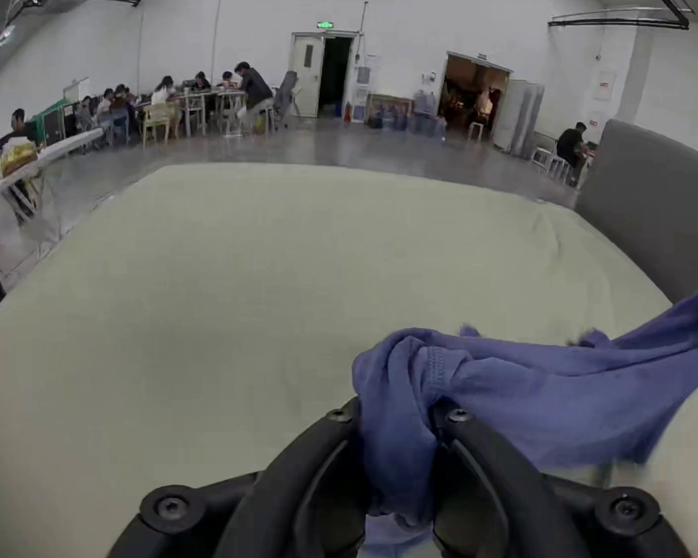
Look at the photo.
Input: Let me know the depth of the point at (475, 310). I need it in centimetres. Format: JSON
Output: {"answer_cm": 46.2}
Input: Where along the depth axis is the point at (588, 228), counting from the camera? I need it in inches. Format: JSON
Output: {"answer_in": 33.9}
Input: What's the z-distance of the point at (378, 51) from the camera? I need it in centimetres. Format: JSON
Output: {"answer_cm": 484.3}
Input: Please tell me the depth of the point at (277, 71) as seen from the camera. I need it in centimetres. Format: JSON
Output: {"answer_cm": 518.0}
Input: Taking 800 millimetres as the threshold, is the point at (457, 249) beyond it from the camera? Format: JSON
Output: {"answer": false}
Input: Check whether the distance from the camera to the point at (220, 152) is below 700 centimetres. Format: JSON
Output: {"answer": true}
